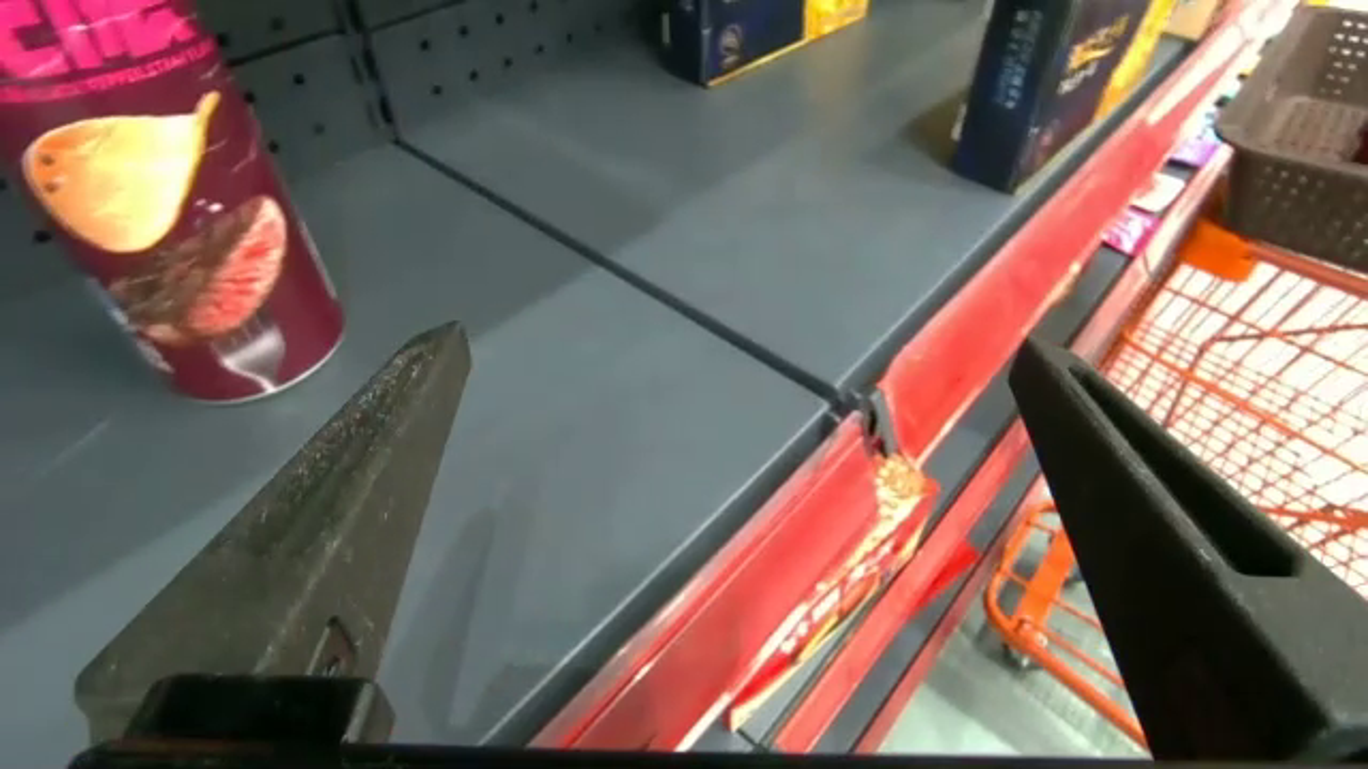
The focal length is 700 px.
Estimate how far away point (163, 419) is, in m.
0.243
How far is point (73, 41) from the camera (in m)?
0.170
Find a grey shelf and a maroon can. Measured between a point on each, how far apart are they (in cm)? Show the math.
Grey shelf: at (706, 236), depth ≈ 31.0 cm
Maroon can: at (184, 214), depth ≈ 20.4 cm
Difference across the image ≈ 15.8 cm
Depth difference = 31.0 − 20.4 = 10.6 cm
Straight-line distance = √(difference across the image² + depth difference²) = √(15.8² + 10.6²) = 19.0 cm
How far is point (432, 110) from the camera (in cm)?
38.7
